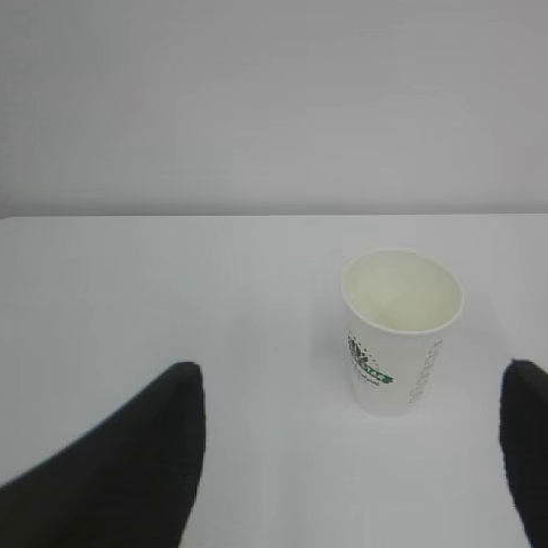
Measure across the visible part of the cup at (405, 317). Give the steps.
Physical span ≈ 12.1 cm
Edge pixels: (397, 249), (416, 402)
Span in pixels = √((416 − 397)² + (402 − 249)²) = 154 px
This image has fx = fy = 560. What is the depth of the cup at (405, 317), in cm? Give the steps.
Depth = focal length × physical span ÷ span in pixels = 560 × 12.1 ÷ 154 = 44.0 cm
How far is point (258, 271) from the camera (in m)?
0.571
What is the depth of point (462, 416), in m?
0.449
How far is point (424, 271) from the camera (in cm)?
42.3
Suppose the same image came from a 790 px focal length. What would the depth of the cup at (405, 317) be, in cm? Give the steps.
Depth = focal length × physical span ÷ span in pixels = 790 × 12.1 ÷ 154 = 62.1 cm
